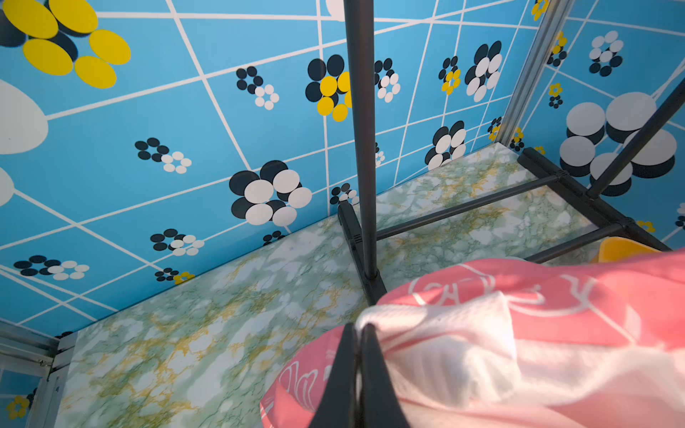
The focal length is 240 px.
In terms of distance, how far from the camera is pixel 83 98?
0.29 m

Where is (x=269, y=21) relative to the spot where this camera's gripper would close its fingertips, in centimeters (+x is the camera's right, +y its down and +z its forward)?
(-11.7, -28.4, 23.5)

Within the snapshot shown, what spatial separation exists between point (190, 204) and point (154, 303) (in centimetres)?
21.4

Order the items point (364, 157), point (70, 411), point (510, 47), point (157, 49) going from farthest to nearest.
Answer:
point (510, 47) → point (70, 411) → point (157, 49) → point (364, 157)

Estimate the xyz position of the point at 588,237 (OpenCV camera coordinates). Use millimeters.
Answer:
(484, 71, 495)

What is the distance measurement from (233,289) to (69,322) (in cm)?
29.7

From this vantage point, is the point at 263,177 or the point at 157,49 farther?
the point at 263,177

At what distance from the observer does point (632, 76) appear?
0.51 metres

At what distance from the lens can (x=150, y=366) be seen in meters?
0.40

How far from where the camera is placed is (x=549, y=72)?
2.092 ft

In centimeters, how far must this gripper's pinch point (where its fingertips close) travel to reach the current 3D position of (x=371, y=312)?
1.1

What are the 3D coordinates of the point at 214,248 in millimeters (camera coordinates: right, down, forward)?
(-303, 94, 518)

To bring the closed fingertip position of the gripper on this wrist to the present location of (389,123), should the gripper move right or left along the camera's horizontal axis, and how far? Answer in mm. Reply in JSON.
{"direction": "right", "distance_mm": 81}

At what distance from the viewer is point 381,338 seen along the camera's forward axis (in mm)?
100

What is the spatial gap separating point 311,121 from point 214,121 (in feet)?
0.53

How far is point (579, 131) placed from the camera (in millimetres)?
625

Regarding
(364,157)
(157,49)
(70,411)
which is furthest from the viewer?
(70,411)

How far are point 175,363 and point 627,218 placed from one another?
920mm

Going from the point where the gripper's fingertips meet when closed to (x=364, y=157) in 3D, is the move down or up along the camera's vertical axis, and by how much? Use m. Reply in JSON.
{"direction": "up", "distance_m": 0.095}

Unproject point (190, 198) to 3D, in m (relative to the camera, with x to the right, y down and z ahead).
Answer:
(-0.293, -0.006, 0.429)

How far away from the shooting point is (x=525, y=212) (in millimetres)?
583

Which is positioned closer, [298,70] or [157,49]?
[157,49]

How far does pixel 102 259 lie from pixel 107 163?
186 millimetres

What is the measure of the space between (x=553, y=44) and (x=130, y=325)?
1.11m

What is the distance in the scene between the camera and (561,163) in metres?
0.69

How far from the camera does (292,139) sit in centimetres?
45.4

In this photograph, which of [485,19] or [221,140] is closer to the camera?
[221,140]
